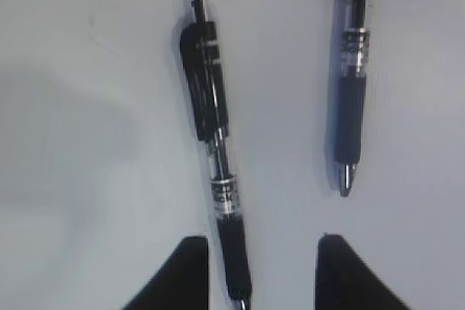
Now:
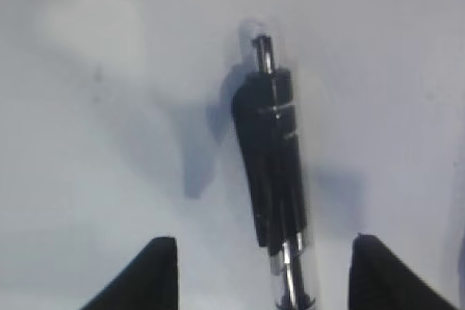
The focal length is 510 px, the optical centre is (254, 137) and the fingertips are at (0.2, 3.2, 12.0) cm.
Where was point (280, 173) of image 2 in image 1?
[211, 85]
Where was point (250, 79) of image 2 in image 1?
[190, 25]
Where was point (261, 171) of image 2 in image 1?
[199, 84]
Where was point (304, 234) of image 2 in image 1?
[227, 128]
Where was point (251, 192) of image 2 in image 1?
[192, 100]
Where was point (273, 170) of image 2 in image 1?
[206, 83]
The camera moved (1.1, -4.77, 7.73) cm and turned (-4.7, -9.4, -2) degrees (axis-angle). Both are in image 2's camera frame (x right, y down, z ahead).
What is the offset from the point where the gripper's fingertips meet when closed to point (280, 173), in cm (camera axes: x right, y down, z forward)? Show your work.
Match in image 1: (211, 85)
Lens distortion: small
Corrected for the turn = (211, 85) rotated by (4.7, 9.4, 2) degrees = (297, 42)
Shift in y = 42 − 173 = -131 px
Pixels from centre = 42 − 137 = -95 px
Depth = (focal length × move down − pixels from centre × move ahead) ÷ shift = (510 × (-4.77) − (-95) × 7.73) ÷ (-131) = (-2432.7 − (-734.35)) ÷ (-131) = -1698.35 ÷ (-131) = 13.0 cm
Right of the camera = (x − centre x) × depth ÷ focal length = (280 − 254) × 13.0 ÷ 510 = 0.7 cm
Down from the camera = (y − centre y) × depth ÷ focal length = (173 − 137) × 13.0 ÷ 510 = 0.9 cm
Offset = (right, down, depth) − fingertips = (0.7, 0.9, 13.0) − (0.2, 3.2, 12.0) = (0.5, -2.3, 1.0) cm
Between the fingers? no
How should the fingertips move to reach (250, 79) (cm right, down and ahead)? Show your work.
Match in image 1: (190, 25)
Lens distortion: small
Corrected for the turn = (190, 25) rotated by (4.7, 9.4, 2) degrees = (278, -20)
Shift in y = -20 − 79 = -99 px
Pixels from centre = -20 − 137 = -157 px
Depth = (focal length × move down − pixels from centre × move ahead) ÷ shift = (510 × (-4.77) − (-157) × 7.73) ÷ (-99) = (-2432.7 − (-1213.61)) ÷ (-99) = -1219.09 ÷ (-99) = 12.3 cm
Right of the camera = (x − centre x) × depth ÷ focal length = (250 − 254) × 12.3 ÷ 510 = -0.1 cm
Down from the camera = (y − centre y) × depth ÷ focal length = (79 − 137) × 12.3 ÷ 510 = -1.4 cm
Offset = (right, down, depth) − fingertips = (-0.1, -1.4, 12.3) − (0.2, 3.2, 12.0) = (-0.3, -4.6, 0.3) cm
Between the fingers? no
